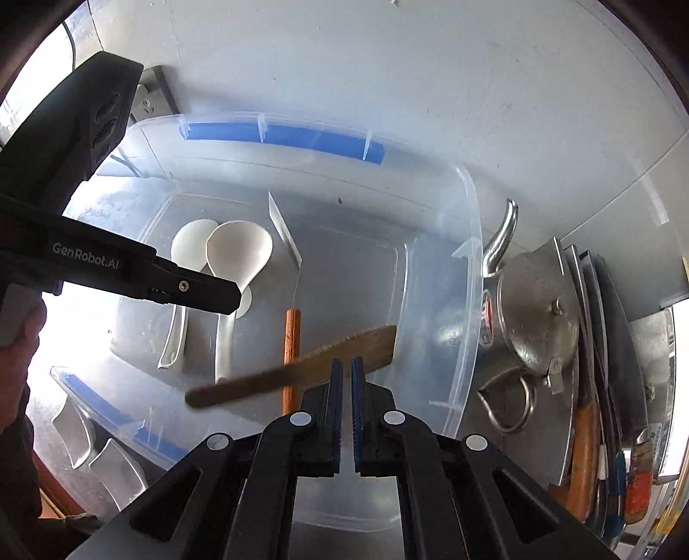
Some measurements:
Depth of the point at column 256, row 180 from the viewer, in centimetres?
About 33.1 cm.
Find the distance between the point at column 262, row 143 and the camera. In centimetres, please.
25.3 cm from the camera.
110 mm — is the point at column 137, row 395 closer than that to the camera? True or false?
false
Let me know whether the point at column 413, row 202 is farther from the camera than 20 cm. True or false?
true
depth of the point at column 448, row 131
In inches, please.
That's 7.9 in.
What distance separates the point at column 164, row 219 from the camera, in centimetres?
Estimated at 33.3 cm.
